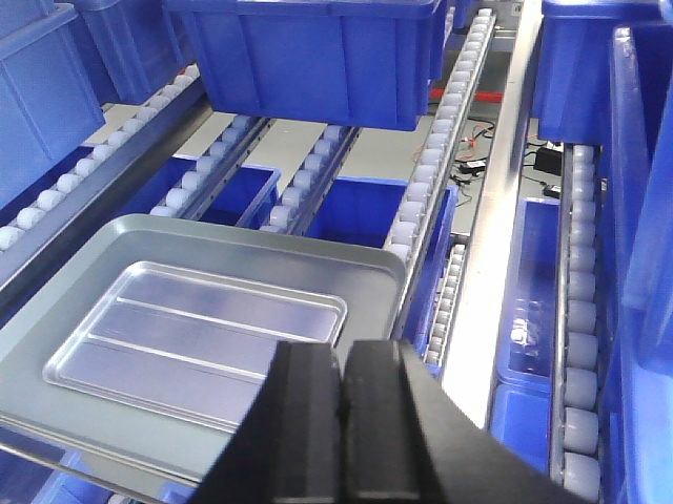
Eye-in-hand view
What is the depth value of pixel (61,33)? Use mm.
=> Somewhere near 648 millimetres.
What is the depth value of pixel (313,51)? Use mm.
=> Somewhere near 669 millimetres.
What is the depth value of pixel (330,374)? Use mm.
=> Somewhere near 101 millimetres.
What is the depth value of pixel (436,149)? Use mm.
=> Somewhere near 676 millimetres.
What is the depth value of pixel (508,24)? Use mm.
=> Somewhere near 1020 millimetres.
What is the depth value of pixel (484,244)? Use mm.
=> Somewhere near 502 millimetres.
